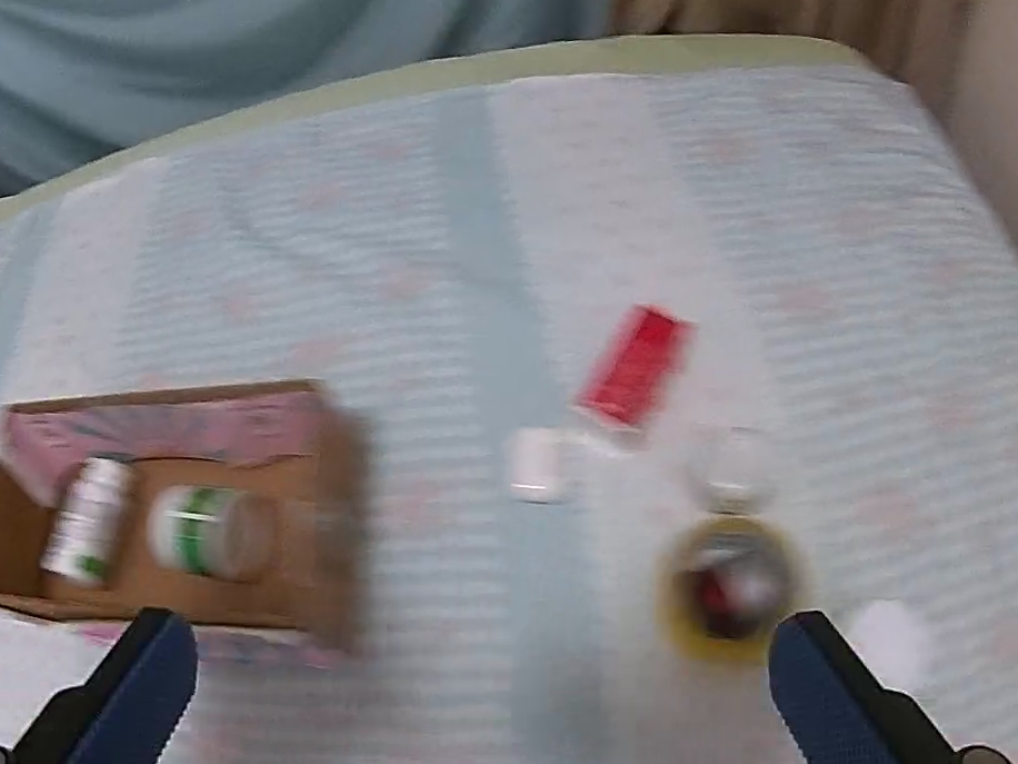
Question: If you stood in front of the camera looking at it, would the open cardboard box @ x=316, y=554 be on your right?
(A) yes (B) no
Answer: A

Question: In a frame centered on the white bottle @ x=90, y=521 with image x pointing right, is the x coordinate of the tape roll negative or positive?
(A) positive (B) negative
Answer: A

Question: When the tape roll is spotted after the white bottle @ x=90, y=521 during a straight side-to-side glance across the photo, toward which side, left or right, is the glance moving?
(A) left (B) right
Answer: B

